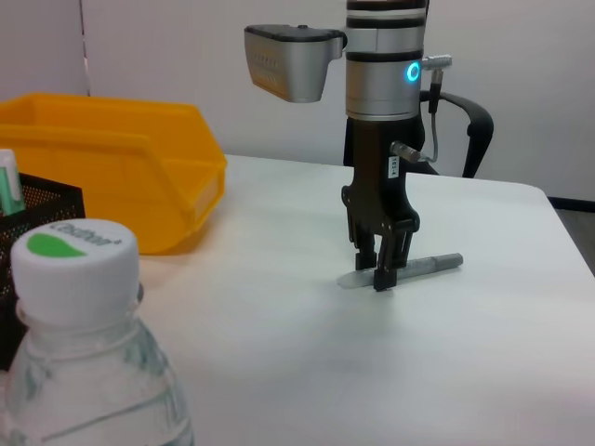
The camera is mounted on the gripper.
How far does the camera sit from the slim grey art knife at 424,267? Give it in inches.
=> About 20.5 in from the camera.
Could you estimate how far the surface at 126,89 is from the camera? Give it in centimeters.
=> That's 86.9 cm.
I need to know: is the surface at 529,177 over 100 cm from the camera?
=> Yep
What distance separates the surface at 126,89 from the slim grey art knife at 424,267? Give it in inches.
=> Somewhere around 22.3 in.
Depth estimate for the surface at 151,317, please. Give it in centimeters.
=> It's 44.4 cm away.
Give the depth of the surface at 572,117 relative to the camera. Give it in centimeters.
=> Looks like 257.5 cm.
